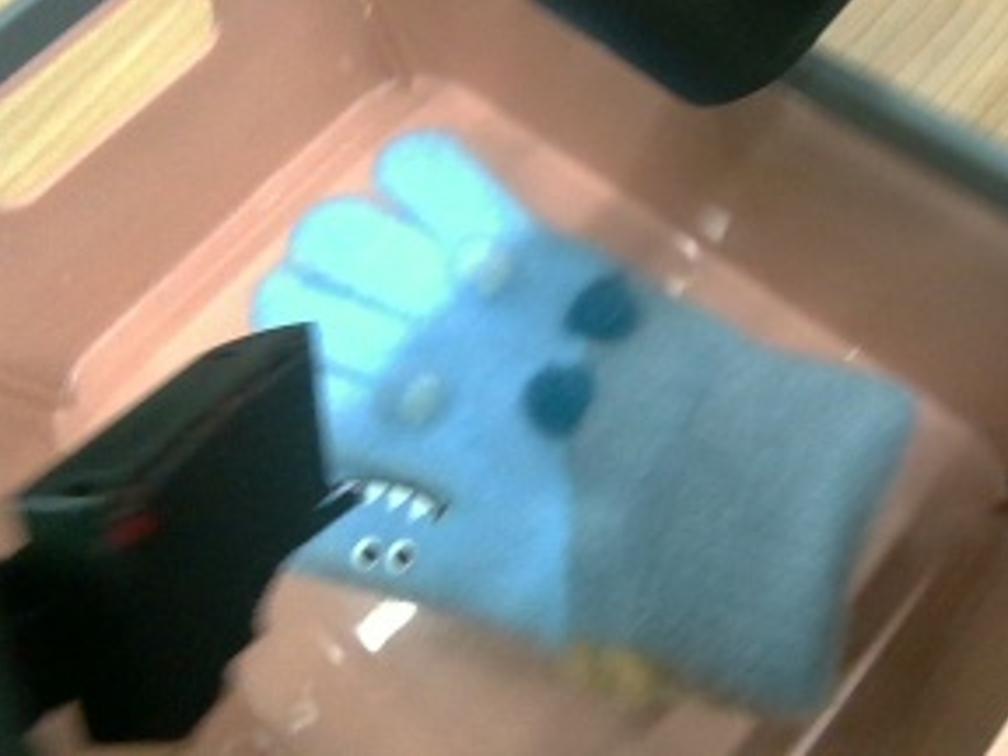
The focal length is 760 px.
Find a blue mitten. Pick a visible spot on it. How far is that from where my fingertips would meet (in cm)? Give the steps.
Where the fingertips would meet: pixel (666, 387), depth ≈ 11.4 cm
Blue mitten: pixel (621, 470), depth ≈ 13.4 cm
Forward = object depth - fingertip depth = 13.4 - 11.4 = 2.0 cm
Right of the fingertips ≈ -0.6 cm
Down from the fingertips ≈ 1.6 cm
Total distance = √(forward² + right² + down²) = √(2.0² + (-0.6)² + 1.6²) = 2.6 cm
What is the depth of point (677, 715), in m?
0.177
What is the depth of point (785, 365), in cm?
13.4
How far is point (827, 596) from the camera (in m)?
0.118
